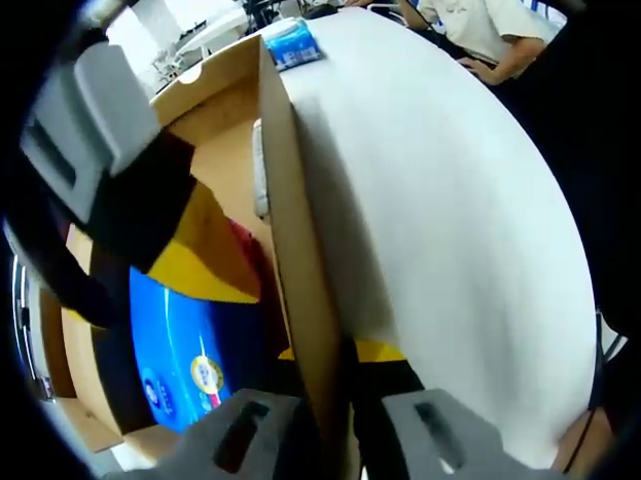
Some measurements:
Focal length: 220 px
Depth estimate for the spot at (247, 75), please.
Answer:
That's 15.3 cm.
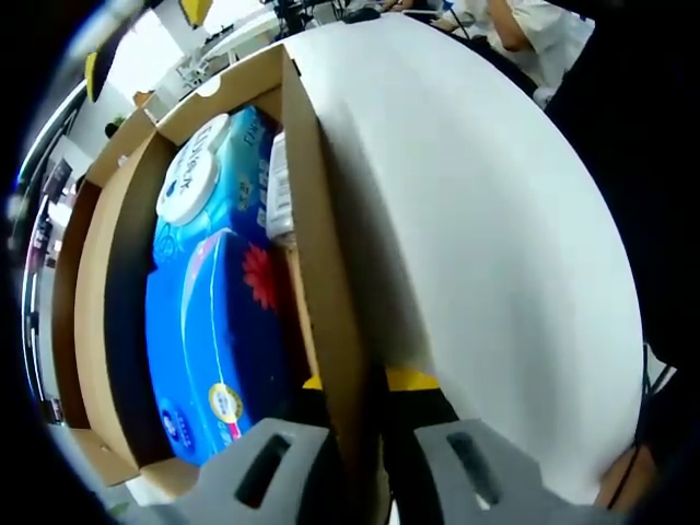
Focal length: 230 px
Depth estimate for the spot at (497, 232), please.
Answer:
That's 13.7 cm.
